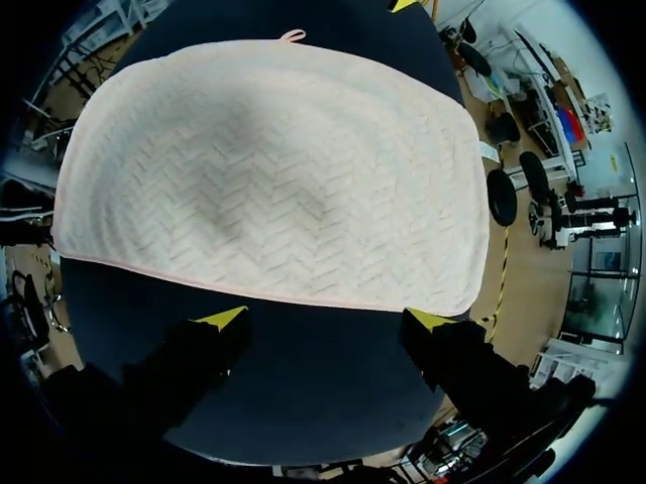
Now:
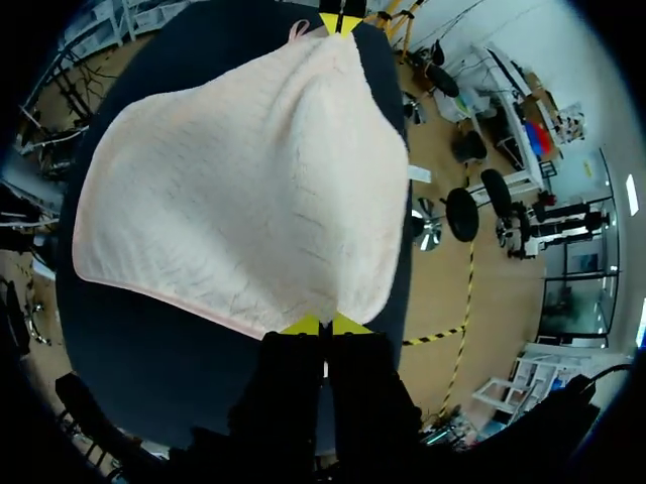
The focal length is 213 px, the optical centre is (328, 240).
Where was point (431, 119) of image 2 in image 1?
[465, 98]
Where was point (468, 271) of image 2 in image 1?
[503, 257]
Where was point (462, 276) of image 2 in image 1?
[497, 262]
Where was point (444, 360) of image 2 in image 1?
hidden
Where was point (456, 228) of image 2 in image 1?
[496, 211]
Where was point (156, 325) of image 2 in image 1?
[173, 321]
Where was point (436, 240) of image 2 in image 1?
hidden
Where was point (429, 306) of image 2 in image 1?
hidden
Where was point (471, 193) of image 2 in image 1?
[509, 175]
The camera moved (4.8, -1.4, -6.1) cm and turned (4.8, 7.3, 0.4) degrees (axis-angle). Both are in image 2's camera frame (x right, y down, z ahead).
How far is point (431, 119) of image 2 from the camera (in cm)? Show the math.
Same point in image 1: (465, 98)
Lens distortion: too large to triangulate
Depth ≈ 143.8 cm
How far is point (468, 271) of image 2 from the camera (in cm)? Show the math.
Same point in image 1: (503, 257)
Lens distortion: too large to triangulate
Depth ≈ 139.7 cm
